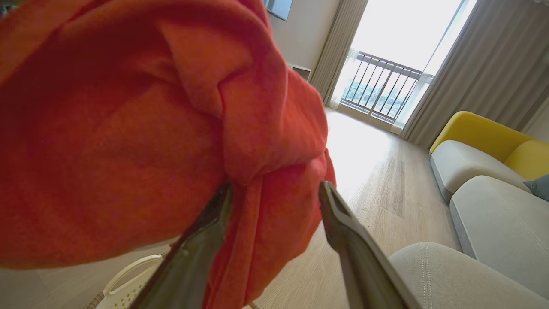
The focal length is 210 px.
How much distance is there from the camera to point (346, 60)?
3222mm

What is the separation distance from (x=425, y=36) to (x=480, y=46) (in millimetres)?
644

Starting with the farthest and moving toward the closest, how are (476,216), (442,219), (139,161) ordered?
1. (442,219)
2. (476,216)
3. (139,161)

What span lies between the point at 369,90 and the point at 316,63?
930 mm

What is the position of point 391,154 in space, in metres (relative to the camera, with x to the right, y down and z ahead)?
(1.192, 0.002, 2.162)

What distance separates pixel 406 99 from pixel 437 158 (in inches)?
54.36

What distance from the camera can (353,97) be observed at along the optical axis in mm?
3451

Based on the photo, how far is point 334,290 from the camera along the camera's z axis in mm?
666

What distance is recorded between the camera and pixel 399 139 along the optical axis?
2950mm

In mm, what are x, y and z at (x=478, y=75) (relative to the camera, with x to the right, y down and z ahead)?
(2559, -987, 2573)

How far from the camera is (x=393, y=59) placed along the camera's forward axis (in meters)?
3.094

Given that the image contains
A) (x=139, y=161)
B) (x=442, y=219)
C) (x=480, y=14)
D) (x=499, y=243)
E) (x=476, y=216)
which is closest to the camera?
(x=139, y=161)

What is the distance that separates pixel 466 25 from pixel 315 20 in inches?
73.12

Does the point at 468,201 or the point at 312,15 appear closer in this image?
the point at 468,201

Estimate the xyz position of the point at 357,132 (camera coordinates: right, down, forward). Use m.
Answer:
(1.005, -0.267, 2.583)

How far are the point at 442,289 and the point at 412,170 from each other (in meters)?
1.861

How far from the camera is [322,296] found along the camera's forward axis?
2.087 ft

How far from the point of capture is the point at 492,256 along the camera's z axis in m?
0.784

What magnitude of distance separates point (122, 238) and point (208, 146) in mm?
54

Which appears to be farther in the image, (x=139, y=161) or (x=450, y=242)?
(x=450, y=242)

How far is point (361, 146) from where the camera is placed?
82.96 inches

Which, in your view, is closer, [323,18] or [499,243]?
[499,243]

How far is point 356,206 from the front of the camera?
1.127 m
